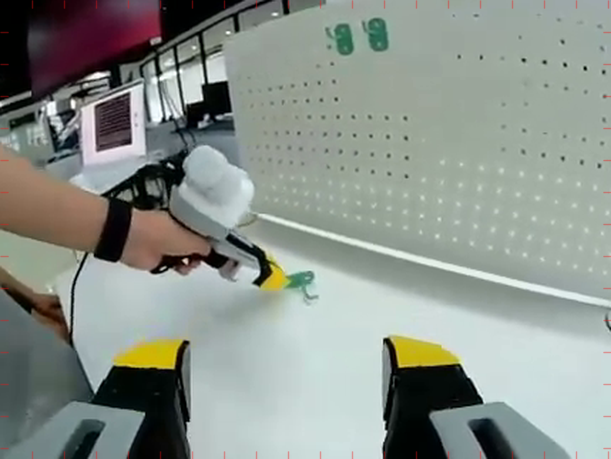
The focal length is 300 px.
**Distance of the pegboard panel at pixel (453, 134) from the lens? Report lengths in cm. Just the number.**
31.9

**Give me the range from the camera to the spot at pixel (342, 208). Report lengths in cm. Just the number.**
48.1

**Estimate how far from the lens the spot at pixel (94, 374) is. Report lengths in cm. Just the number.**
26.3

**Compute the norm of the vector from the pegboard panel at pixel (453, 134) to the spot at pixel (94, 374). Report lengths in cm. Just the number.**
51.6

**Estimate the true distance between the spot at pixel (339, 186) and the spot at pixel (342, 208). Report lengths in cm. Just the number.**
3.9

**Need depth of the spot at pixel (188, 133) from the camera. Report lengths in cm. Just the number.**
265.1

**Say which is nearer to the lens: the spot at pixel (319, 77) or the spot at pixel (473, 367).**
spot at pixel (473, 367)

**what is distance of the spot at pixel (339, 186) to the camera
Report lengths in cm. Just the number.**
46.4

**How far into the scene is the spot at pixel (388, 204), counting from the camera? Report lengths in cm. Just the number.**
42.3

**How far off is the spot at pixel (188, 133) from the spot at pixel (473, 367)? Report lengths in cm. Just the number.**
292.9

